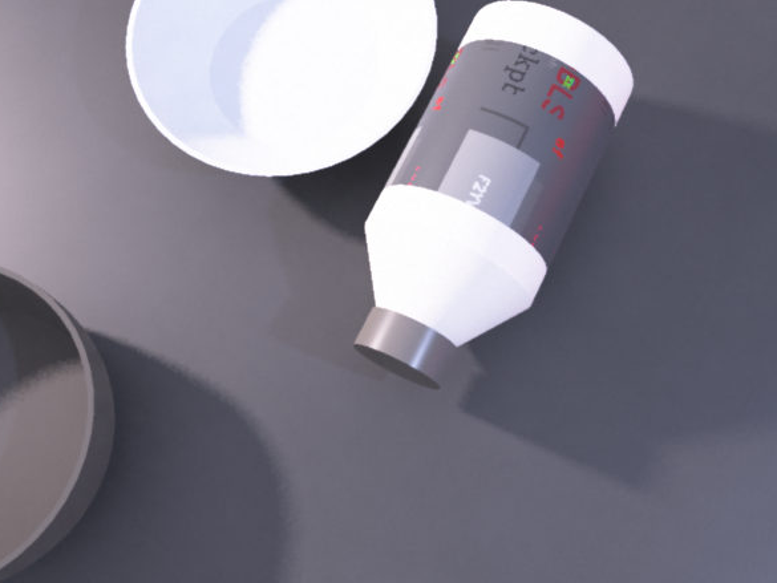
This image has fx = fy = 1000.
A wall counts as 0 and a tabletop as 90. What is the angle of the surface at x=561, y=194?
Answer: 33°.
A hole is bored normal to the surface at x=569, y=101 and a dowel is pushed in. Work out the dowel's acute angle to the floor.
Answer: 60°.
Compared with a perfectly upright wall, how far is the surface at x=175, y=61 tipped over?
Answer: 41°.
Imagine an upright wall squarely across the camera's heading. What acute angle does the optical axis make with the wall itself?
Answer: 16°.
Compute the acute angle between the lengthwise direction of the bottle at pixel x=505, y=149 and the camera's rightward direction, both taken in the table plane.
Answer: 63°.
